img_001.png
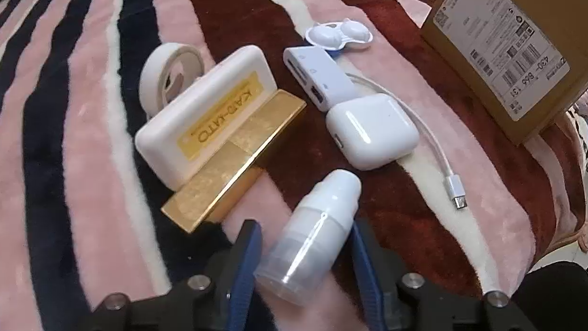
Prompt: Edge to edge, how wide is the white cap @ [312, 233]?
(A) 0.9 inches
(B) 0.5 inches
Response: (A)

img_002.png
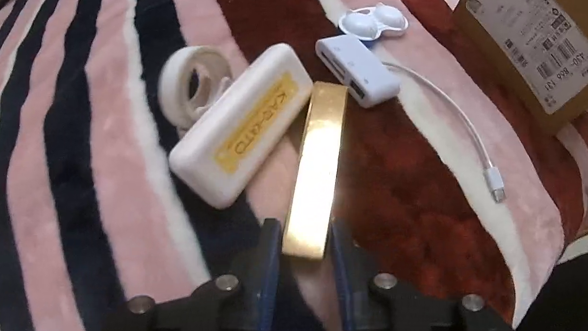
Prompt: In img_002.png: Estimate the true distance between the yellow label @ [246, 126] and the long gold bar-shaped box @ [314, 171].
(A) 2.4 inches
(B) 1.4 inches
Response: (B)

